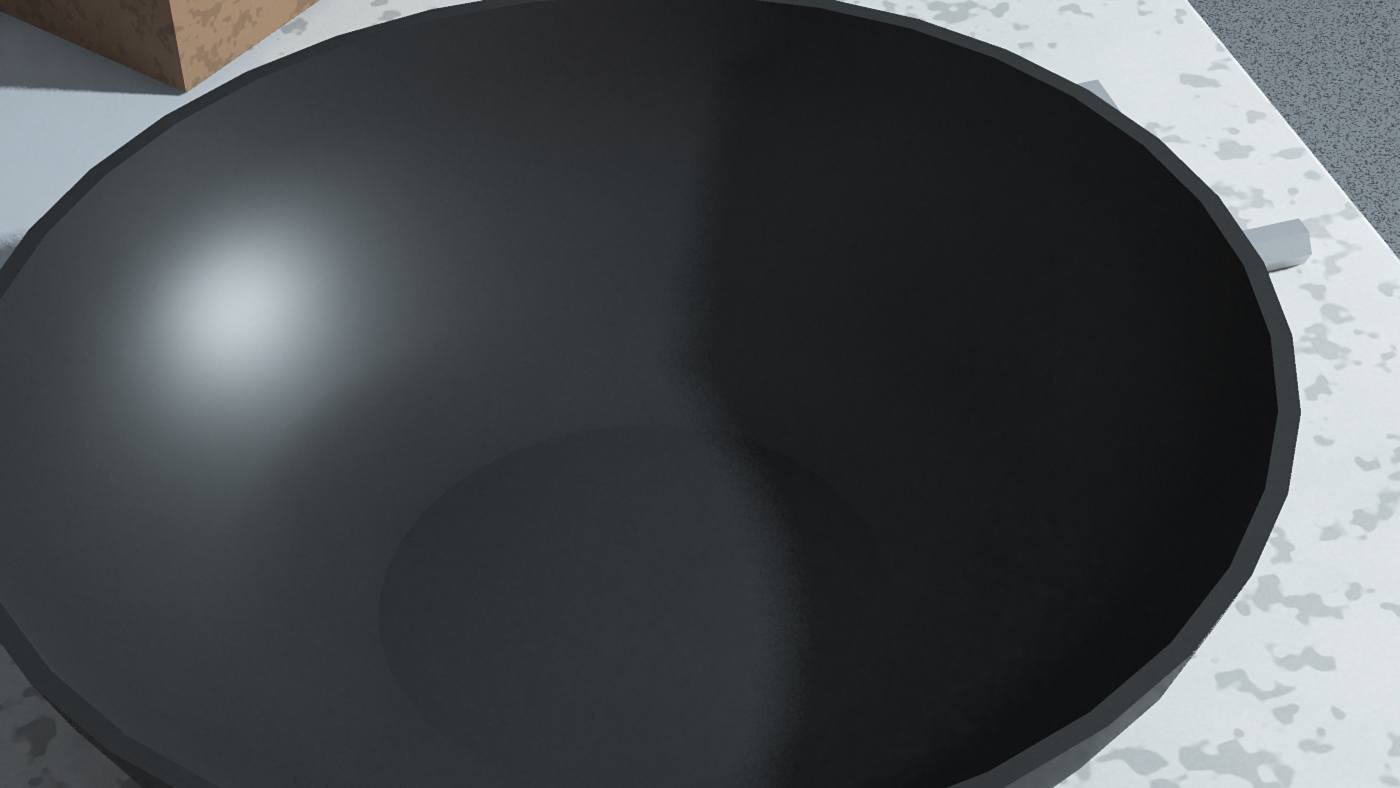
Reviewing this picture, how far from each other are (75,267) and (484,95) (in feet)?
0.250

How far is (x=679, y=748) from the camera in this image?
40.0 cm

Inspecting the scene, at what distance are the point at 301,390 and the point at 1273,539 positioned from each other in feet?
0.497

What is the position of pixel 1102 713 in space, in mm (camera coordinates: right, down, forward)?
(48, 38, 340)

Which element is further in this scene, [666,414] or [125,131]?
[125,131]

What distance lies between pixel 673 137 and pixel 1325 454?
116mm

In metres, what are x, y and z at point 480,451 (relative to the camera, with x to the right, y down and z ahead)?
(-0.034, 0.009, 0.448)

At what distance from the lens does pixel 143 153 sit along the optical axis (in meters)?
0.433

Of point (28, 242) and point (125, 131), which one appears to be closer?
point (28, 242)

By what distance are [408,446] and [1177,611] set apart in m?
0.132

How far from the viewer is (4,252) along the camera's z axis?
0.496 metres

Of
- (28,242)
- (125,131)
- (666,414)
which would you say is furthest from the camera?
(125,131)

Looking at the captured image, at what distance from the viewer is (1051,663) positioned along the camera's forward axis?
15.58 inches

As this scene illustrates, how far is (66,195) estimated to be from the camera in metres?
0.424

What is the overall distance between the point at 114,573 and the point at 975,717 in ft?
0.403

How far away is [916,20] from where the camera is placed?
45.2 cm

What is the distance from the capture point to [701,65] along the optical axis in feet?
1.521

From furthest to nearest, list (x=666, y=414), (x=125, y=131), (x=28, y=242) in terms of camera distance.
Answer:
(x=125, y=131) → (x=666, y=414) → (x=28, y=242)

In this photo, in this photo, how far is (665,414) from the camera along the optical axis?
45.4 centimetres

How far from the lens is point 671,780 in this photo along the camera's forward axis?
0.396 meters

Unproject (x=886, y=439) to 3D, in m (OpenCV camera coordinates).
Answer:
(0.029, 0.007, 0.446)
